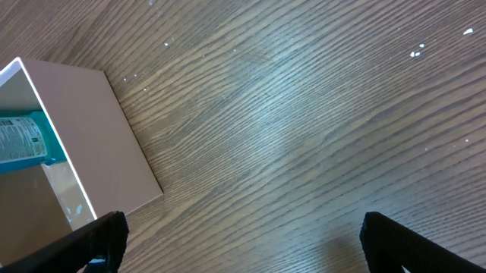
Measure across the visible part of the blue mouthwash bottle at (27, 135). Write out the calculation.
Actual span ~ 6.5 cm
Opposite edges: (24, 116), (33, 165)
Span in pixels = sqrt((33 - 24)**2 + (165 - 116)**2) = 50 px
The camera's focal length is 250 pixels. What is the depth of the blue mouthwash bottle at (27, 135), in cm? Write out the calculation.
Depth = focal length * actual span / span in pixels = 250 * 6.5 / 50 = 32.5 cm
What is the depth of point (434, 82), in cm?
22.8
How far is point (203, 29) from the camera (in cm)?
28.6
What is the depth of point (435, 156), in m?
0.234
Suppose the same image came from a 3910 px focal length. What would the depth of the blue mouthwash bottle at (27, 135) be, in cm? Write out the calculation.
Depth = focal length * actual span / span in pixels = 3910 * 6.5 / 50 = 508.3 cm
